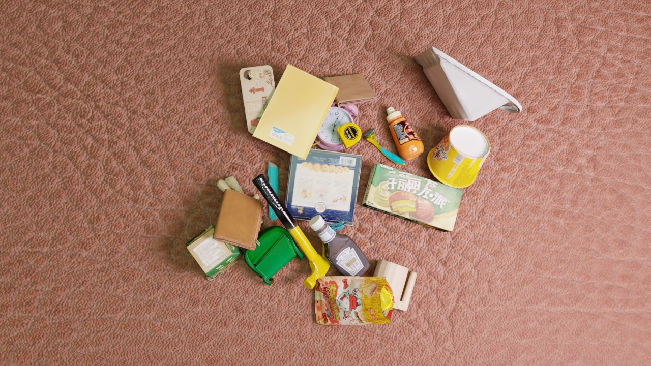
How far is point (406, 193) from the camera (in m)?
1.178
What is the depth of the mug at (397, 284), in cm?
118.1
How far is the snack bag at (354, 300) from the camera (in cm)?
113.1
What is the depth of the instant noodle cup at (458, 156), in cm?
118.4
